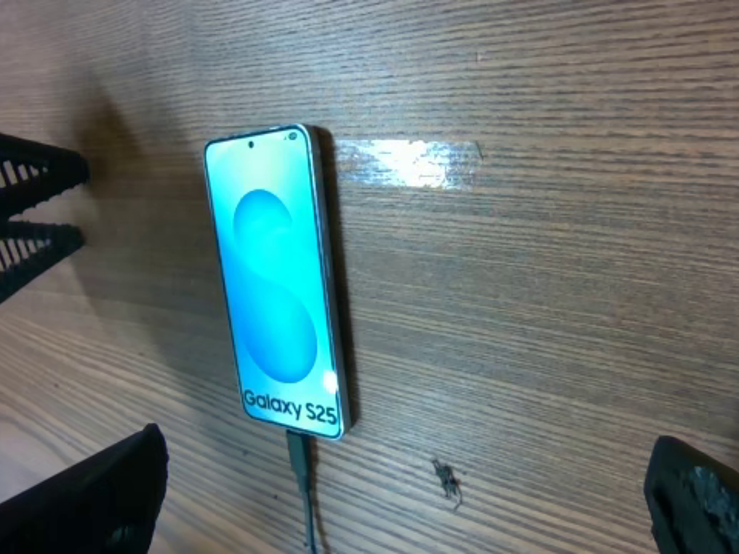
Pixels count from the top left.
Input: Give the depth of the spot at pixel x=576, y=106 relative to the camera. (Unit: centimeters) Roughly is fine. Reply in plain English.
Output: Around 16 cm.
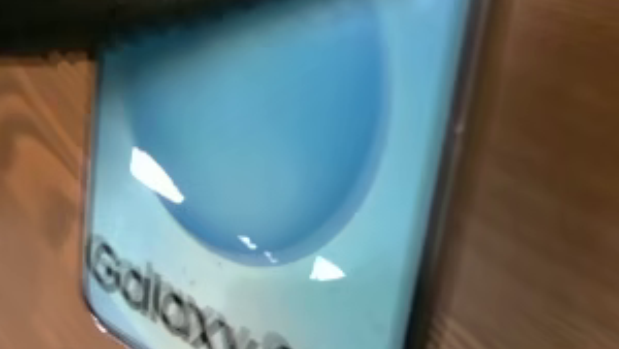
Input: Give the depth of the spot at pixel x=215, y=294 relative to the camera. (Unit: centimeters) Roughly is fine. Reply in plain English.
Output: Around 10 cm.
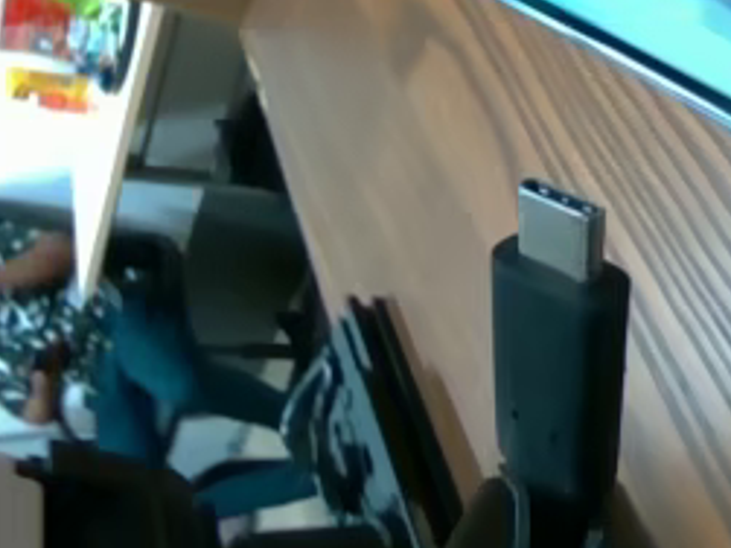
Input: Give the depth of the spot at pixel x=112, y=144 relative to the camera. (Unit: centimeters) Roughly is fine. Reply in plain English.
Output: Around 219 cm.
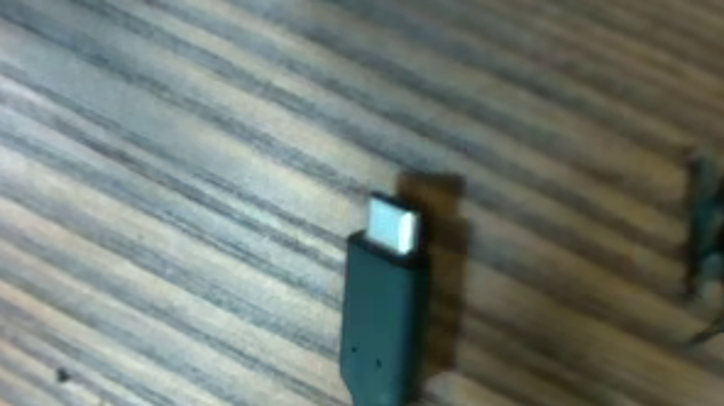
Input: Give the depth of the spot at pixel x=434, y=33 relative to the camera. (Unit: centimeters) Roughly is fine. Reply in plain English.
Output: Around 10 cm.
